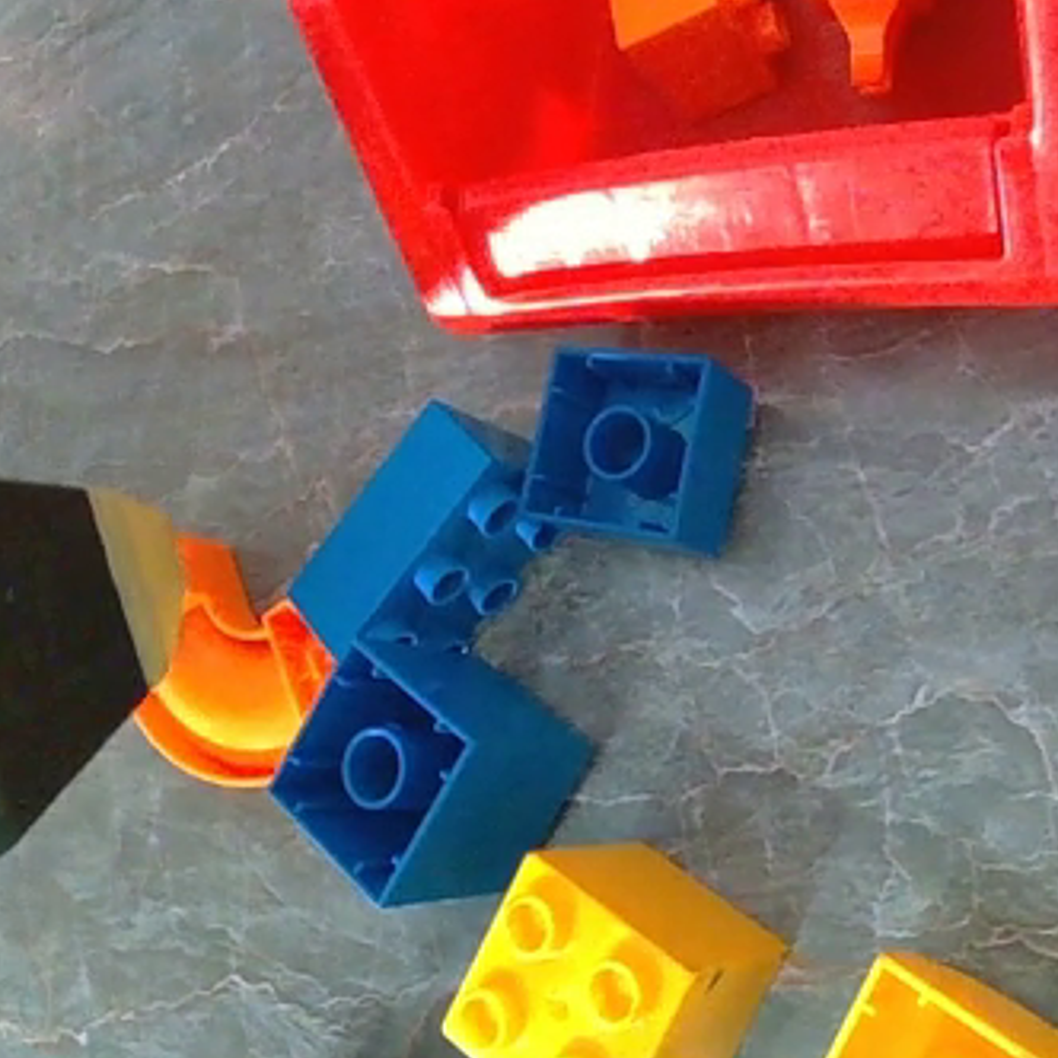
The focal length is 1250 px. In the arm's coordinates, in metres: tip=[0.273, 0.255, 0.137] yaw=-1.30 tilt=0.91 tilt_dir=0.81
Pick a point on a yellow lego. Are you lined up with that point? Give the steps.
Yellow lego: at (610, 995)
Spot straight below the gripper: (976, 876)
Offset right in the image ≈ -0.042 m
Offset up in the image ≈ -0.015 m
Image right, in the arm's axes = (cos(yaw), sin(yaw)) = (cos(-1.30), sin(-1.30)) = (0.267, -0.964)
Image up, in the arm's axes = (-sin(yaw), cos(yaw)) = (0.964, 0.267)
Move = offset right · image right + offset up · image up = -0.042 · (0.267, -0.964) + (-0.015) · (0.964, 0.267) = (-0.026, 0.036) m
New position = tip + move = (0.273, 0.255) + (-0.026, 0.036) = (0.247, 0.291) m
Length of the move = √((-0.026)² + 0.036²) = 0.044 m
Lined up (within 0.02 m)? 0.044 ≥ 0.02, so no
